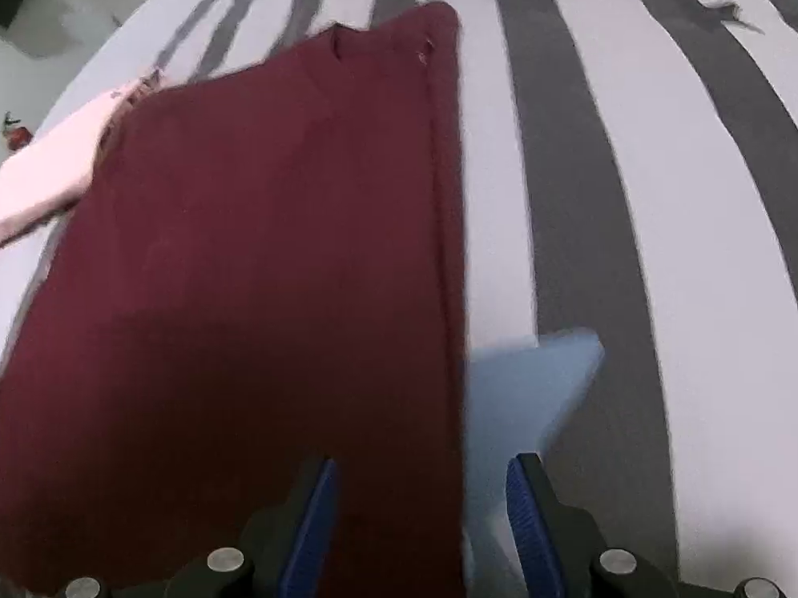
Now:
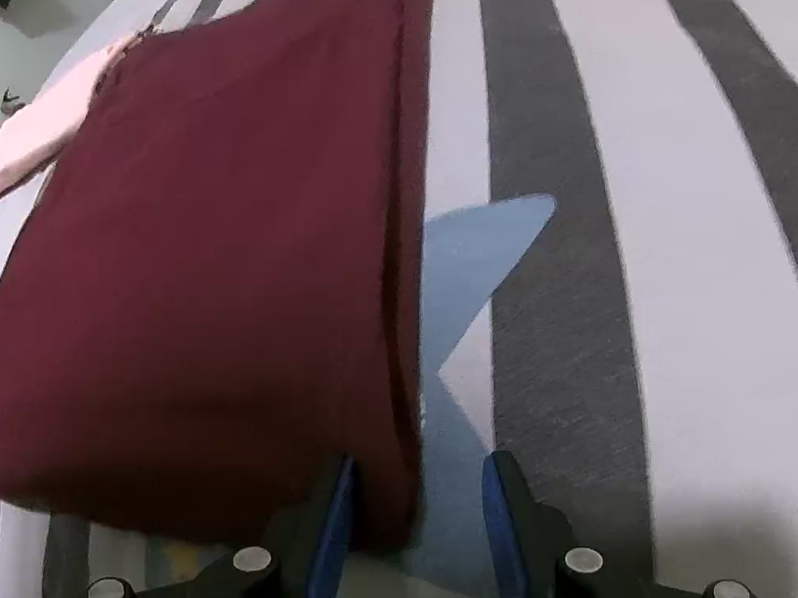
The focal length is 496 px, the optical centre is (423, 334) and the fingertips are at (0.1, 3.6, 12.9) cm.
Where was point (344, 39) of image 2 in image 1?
[367, 115]
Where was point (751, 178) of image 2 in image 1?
[791, 312]
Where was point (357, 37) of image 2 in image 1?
[381, 114]
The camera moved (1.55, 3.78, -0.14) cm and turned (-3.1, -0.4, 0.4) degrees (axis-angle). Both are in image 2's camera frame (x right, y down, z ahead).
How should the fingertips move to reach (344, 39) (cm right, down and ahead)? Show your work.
Match in image 1: (367, 115)
Lens distortion: too large to triangulate
Depth by eye: about 22.8 cm
Right of the camera: about -4.2 cm
Down from the camera: about -15.7 cm
Offset = (right, down, depth) - fingertips = (-4.2, -15.7, 22.8) - (0.1, 3.6, 12.9) = (-4.3, -19.3, 9.9) cm
Is that point where the fingertips would close? no
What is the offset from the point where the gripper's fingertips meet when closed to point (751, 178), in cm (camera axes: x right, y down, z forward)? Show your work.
Match in image 1: (791, 312)
Lens distortion: too large to triangulate
Depth by eye: about 13.8 cm
Right of the camera: about 11.4 cm
Down from the camera: about -5.4 cm
Offset = (right, down, depth) - fingertips = (11.4, -5.4, 13.8) - (0.1, 3.6, 12.9) = (11.3, -9.0, 0.9) cm
Is that point where the fingertips would close? no
